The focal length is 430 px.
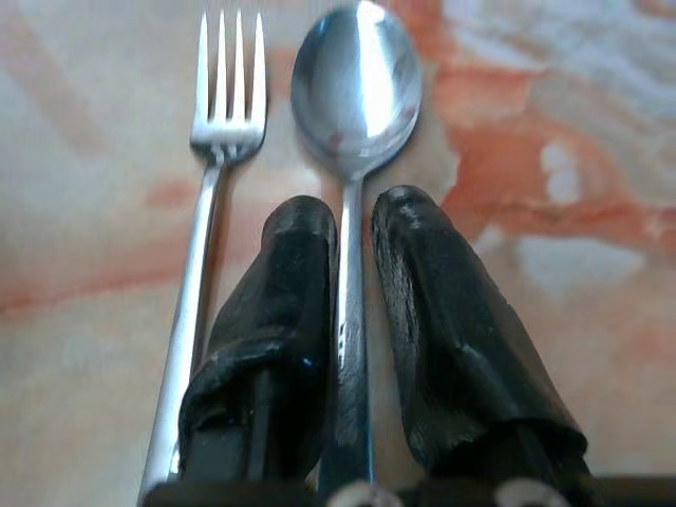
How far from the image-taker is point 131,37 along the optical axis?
168 mm

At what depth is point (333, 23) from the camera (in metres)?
0.135

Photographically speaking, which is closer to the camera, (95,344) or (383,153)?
(95,344)

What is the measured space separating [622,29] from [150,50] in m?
0.189

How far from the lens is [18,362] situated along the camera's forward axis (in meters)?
0.102

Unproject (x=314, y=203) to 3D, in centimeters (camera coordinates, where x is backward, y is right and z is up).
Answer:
(-11.0, -0.6, 1.2)

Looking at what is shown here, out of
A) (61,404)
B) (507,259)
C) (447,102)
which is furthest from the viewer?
(447,102)

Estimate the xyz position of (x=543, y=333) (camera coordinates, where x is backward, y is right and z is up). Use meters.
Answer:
(-0.109, 0.054, -0.021)

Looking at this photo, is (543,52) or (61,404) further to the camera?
(543,52)

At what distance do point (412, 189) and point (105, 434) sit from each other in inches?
3.67

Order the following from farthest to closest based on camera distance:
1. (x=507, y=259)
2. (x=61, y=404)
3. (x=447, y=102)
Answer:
(x=447, y=102), (x=507, y=259), (x=61, y=404)

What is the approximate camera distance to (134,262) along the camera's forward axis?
11.4cm

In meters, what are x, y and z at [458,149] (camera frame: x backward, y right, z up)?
(-0.139, 0.040, 0.033)

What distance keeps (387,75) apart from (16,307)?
123 millimetres

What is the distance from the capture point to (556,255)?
12.1cm

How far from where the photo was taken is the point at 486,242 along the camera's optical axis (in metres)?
0.122

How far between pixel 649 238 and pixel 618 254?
12 mm

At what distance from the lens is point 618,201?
0.130 metres

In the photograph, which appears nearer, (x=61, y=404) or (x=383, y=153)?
(x=61, y=404)

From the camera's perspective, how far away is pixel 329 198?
126mm

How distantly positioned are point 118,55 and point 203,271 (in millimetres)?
109

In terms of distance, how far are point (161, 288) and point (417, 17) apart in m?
0.146

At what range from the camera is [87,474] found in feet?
0.292
